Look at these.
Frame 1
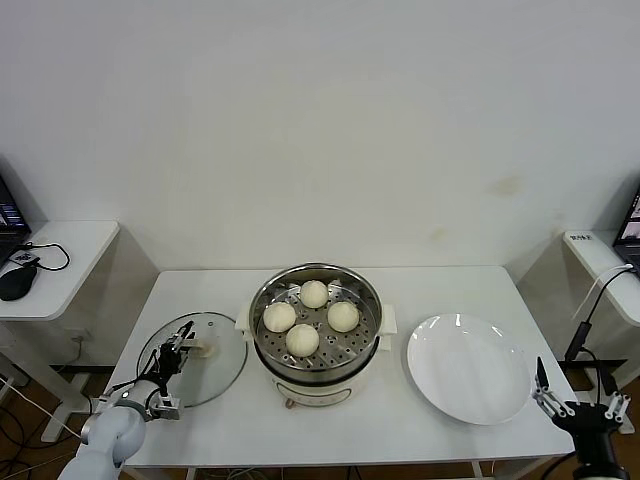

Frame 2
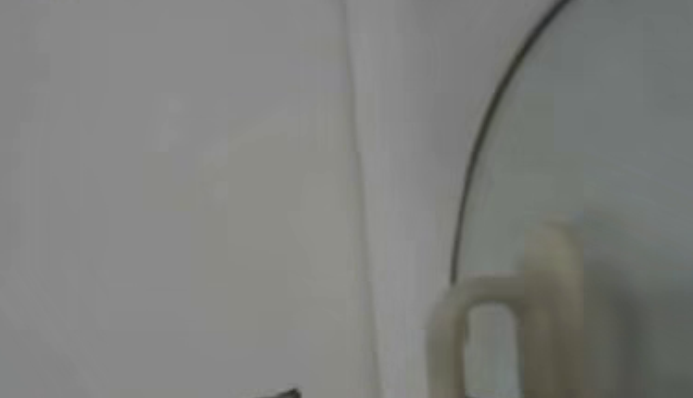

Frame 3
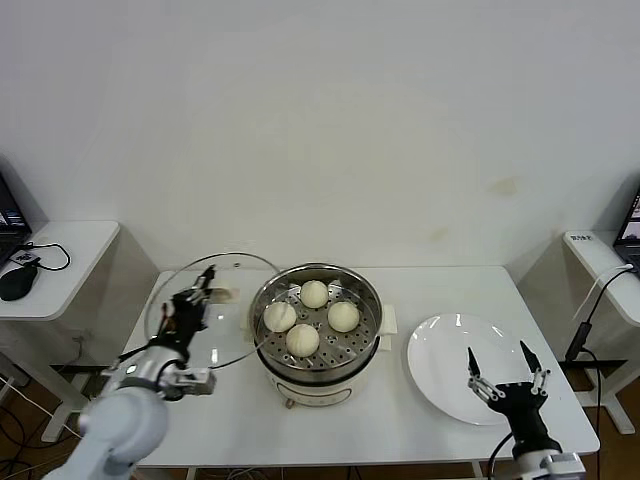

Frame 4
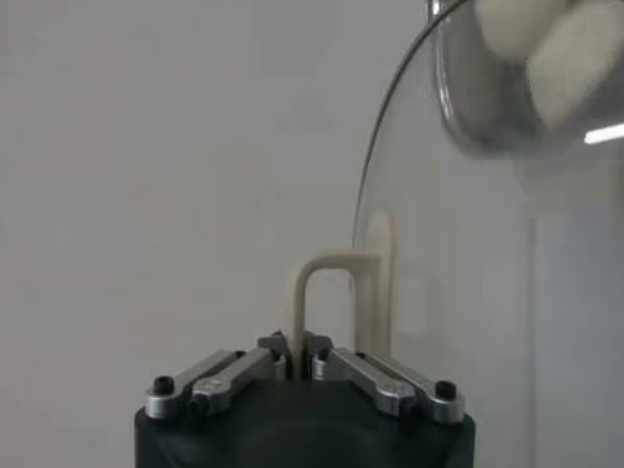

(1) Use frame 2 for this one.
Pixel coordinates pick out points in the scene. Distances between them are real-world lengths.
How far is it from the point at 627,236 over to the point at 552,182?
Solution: ~5 cm.
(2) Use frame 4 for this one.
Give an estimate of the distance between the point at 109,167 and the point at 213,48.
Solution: ~22 cm.
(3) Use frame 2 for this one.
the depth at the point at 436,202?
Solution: ~36 cm.
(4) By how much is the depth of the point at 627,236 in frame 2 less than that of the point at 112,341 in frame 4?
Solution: 36 cm.
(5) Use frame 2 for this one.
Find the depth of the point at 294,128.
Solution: ~54 cm.
